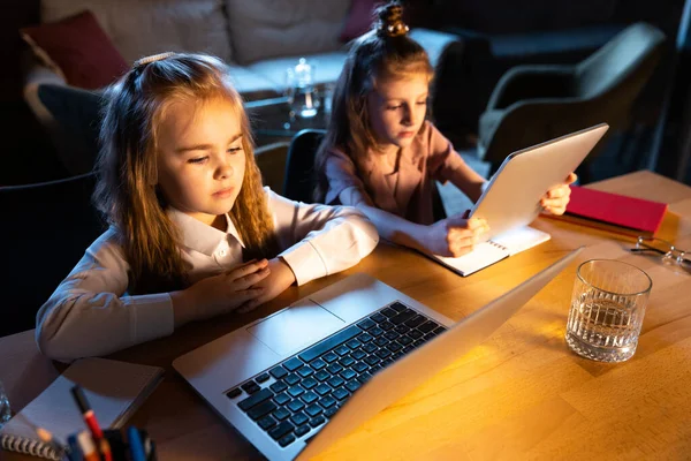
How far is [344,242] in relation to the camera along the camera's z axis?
1.09 meters

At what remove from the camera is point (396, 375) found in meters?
0.60

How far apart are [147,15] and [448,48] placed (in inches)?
71.8

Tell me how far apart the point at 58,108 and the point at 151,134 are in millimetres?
1704

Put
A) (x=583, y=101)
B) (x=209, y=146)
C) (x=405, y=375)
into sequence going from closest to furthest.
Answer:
(x=405, y=375) → (x=209, y=146) → (x=583, y=101)

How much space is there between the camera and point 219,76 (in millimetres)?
1046

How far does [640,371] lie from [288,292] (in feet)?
1.82

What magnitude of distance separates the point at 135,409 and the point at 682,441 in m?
0.68

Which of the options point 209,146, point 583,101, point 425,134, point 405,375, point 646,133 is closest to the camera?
point 405,375

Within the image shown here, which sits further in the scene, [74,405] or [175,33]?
[175,33]

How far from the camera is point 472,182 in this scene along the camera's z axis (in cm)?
152

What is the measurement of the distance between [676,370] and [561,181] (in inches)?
18.5

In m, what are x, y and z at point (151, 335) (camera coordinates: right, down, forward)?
(-0.29, 0.16, 0.88)

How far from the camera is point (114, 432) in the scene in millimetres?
569

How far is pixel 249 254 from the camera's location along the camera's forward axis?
46.5 inches

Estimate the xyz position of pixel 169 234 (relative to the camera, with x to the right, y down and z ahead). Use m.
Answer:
(-0.32, 0.01, 1.06)

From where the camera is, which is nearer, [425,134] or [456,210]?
[425,134]

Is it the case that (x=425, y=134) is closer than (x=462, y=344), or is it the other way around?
(x=462, y=344)

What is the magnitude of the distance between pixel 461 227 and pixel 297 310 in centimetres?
34

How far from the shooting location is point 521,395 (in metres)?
0.79

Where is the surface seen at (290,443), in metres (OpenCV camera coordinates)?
(-0.06, 0.25, 0.69)

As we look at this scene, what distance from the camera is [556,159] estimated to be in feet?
3.48

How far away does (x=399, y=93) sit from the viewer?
134 cm
